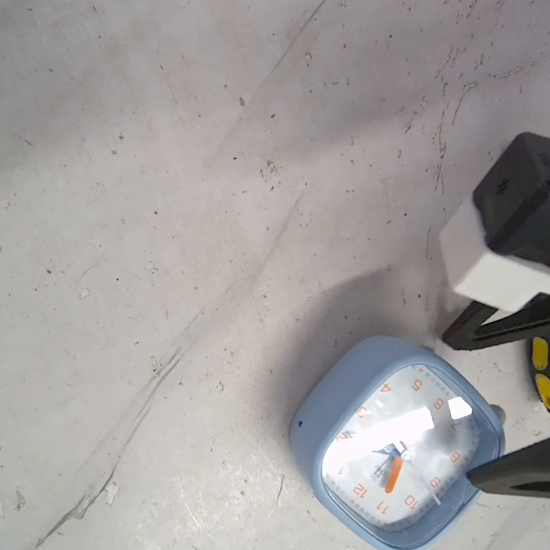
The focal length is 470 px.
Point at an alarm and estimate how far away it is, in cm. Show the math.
Pixel: (394, 424)
Edge pixels: (325, 376), (464, 509)
Size in the image = √((464 − 325)² + (509 − 376)²) = 192 px
Physical size ≈ 9.9 cm
Distance = focal length × physical size / size in the image = 470 × 9.9 / 192 = 24.2 cm
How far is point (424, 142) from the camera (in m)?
0.260
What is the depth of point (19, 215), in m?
0.215
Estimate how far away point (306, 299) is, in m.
0.254
